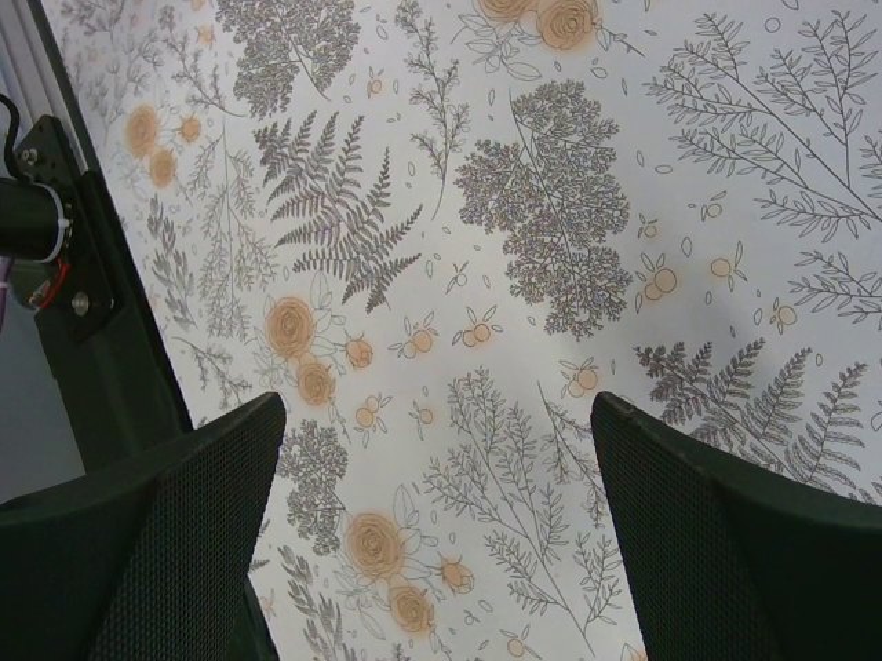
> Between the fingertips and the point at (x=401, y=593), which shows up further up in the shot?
The fingertips.
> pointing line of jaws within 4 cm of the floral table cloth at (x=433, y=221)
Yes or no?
No.
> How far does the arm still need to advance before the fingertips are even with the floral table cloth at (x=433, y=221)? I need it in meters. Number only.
0.166
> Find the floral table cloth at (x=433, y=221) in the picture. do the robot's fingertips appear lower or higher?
Lower.
